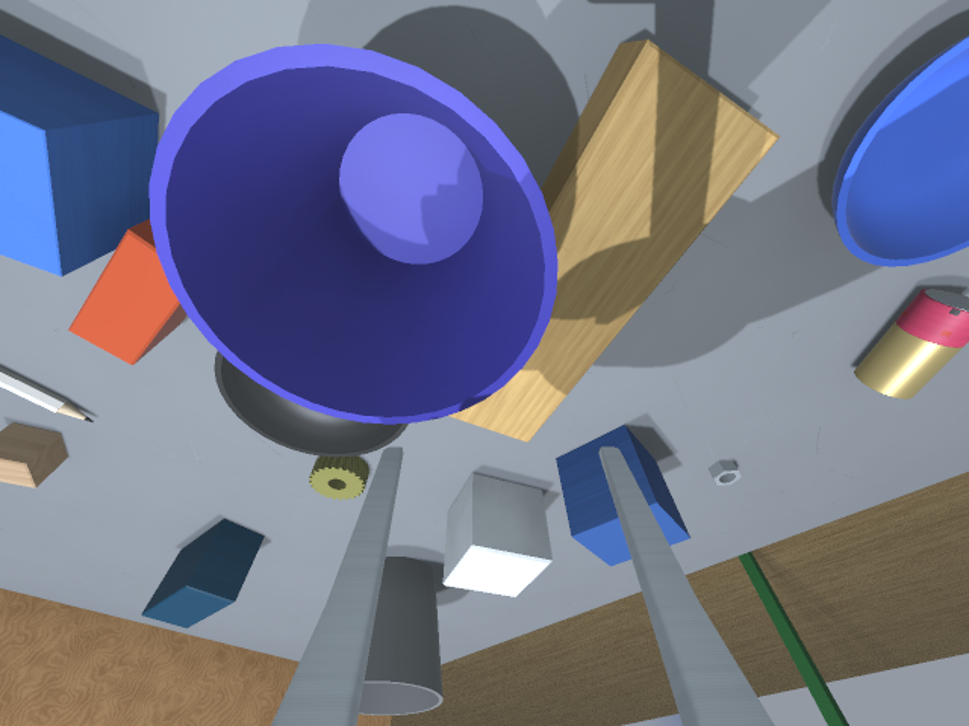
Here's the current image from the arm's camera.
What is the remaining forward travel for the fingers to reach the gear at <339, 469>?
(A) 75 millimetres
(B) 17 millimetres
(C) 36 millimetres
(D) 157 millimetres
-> (A) 75 millimetres
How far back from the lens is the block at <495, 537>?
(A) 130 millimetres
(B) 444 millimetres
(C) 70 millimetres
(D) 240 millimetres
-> (D) 240 millimetres
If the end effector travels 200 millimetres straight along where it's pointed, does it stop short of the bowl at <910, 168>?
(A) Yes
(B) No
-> (B) No
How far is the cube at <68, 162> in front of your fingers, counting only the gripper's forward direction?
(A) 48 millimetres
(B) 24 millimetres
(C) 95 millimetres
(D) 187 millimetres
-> (A) 48 millimetres
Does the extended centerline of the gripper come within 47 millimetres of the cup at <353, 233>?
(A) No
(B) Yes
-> (A) No
